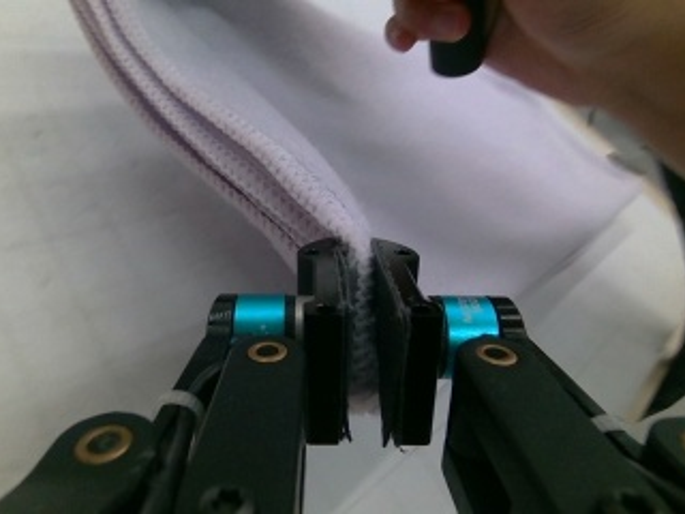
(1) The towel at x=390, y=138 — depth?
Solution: About 11.1 inches from the camera.
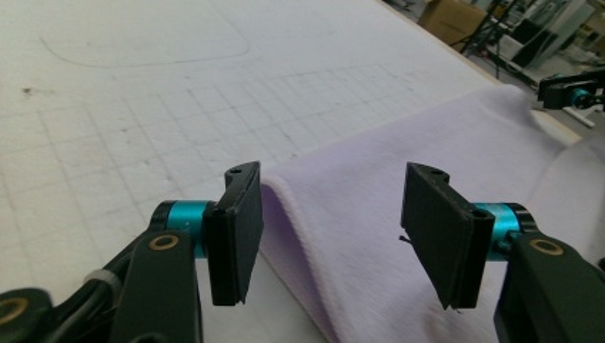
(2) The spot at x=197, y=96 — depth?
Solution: About 7.9 inches from the camera.
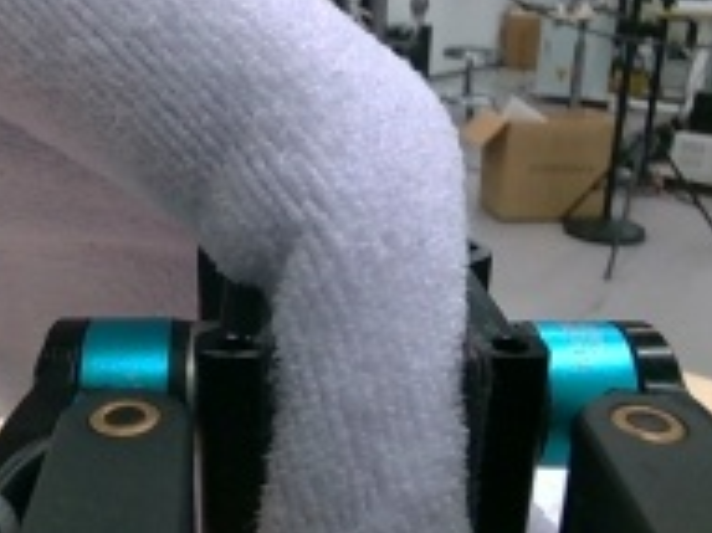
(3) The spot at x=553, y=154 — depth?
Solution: About 117.6 inches from the camera.
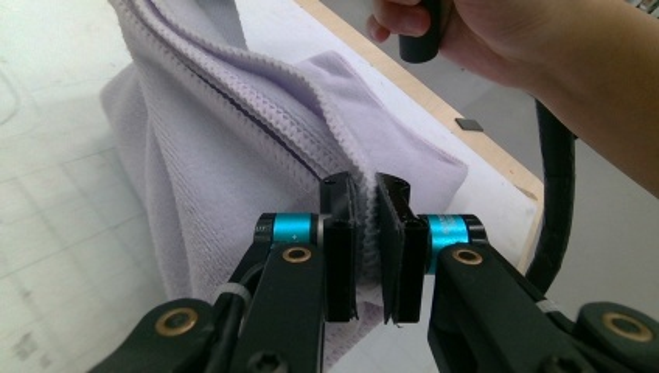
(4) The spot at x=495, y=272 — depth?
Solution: About 2.6 inches from the camera.
